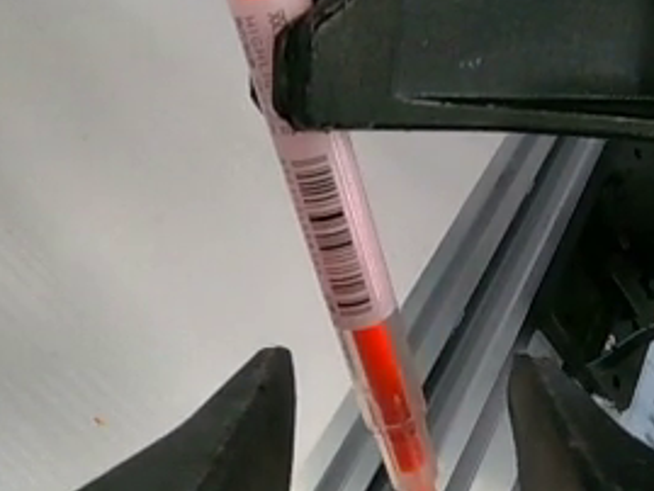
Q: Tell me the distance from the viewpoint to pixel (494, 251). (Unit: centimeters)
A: 41.3 centimetres
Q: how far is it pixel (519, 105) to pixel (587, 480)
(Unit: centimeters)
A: 5.4 centimetres
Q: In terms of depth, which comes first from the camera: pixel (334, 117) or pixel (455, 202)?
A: Pixel (334, 117)
